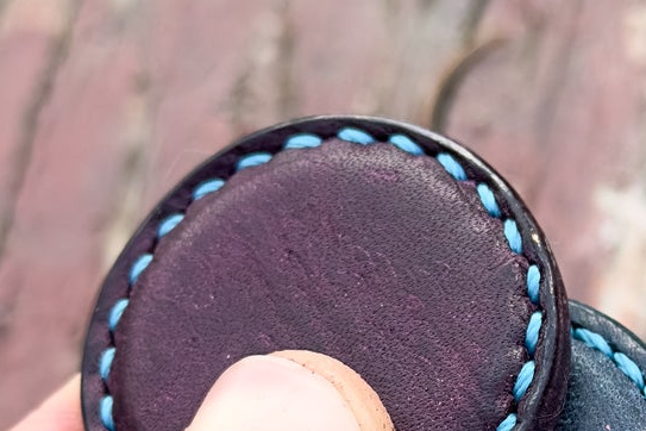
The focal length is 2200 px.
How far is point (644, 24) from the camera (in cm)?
21.1
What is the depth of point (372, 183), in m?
0.162
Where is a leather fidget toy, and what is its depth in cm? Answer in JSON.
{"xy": [459, 395], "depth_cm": 15.7}
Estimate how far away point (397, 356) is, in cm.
15.8
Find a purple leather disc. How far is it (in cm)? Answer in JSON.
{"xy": [347, 297], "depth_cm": 16.0}
